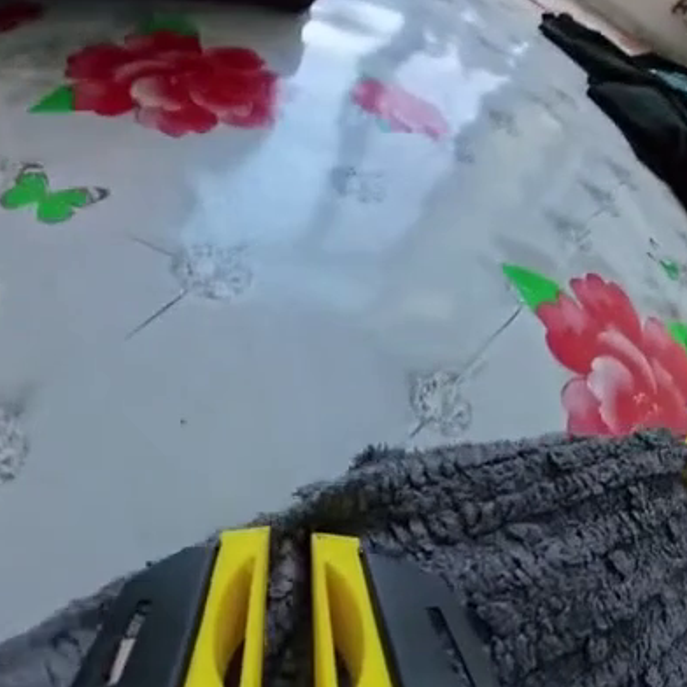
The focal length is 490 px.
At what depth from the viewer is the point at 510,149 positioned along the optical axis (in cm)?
48.2

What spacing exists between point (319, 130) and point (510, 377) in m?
0.227

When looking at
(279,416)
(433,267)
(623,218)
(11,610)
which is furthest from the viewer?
(623,218)

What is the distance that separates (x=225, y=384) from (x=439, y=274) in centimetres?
16.3

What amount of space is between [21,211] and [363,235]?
0.656ft

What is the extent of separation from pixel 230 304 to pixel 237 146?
0.139 m

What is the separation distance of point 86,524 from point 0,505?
1.52 inches

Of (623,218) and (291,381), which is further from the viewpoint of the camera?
(623,218)

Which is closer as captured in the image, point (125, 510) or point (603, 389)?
point (125, 510)

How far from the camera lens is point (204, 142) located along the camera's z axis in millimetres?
325

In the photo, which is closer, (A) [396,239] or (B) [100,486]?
(B) [100,486]

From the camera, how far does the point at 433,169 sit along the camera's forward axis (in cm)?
39.8

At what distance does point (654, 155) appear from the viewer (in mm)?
713

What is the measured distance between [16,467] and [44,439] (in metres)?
0.017

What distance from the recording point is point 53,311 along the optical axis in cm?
22.1

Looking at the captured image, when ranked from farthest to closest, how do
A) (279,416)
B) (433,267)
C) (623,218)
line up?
(623,218)
(433,267)
(279,416)

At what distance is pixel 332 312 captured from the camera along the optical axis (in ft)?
0.904

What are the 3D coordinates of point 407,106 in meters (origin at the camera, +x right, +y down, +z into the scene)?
(0.059, -0.223, 0.452)

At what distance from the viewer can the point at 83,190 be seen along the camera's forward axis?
0.271 m

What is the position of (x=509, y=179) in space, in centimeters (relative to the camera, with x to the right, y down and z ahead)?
(14.5, -15.4, 44.0)

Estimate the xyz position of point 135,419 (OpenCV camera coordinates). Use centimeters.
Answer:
(-9.1, 2.9, 20.6)

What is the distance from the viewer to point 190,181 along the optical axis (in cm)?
29.9

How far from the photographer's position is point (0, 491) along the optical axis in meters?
0.168
